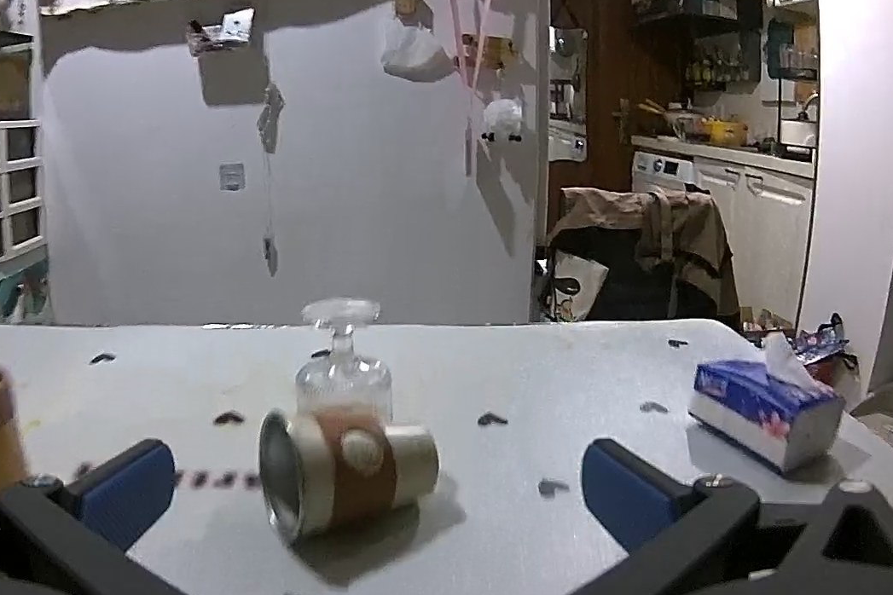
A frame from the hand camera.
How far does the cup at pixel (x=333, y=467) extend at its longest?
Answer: 12.1 cm
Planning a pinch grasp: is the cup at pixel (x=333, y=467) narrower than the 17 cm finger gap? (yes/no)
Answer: Yes
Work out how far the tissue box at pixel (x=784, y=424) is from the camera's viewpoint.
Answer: 41.8 cm
